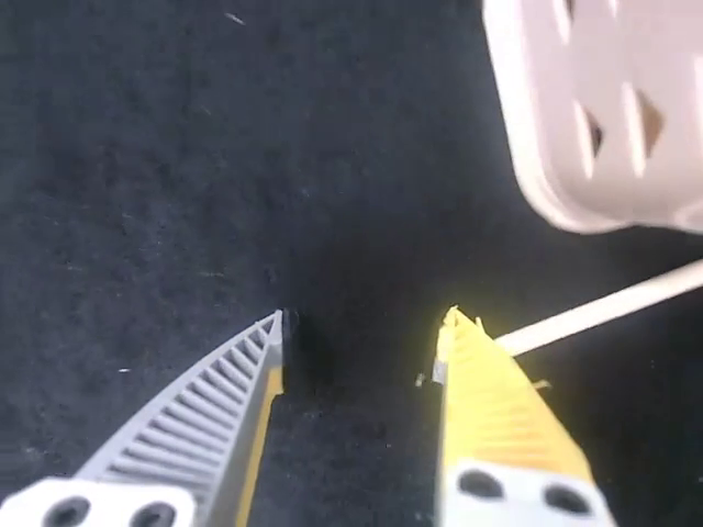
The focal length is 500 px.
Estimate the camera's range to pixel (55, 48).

12.5 cm, roughly.

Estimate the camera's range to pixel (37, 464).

13.4 cm, roughly.

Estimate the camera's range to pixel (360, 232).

13.0 cm, roughly.

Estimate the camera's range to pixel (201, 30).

12.5 cm, roughly.

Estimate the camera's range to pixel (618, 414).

13.6 cm, roughly.

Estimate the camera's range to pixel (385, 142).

12.8 cm, roughly.

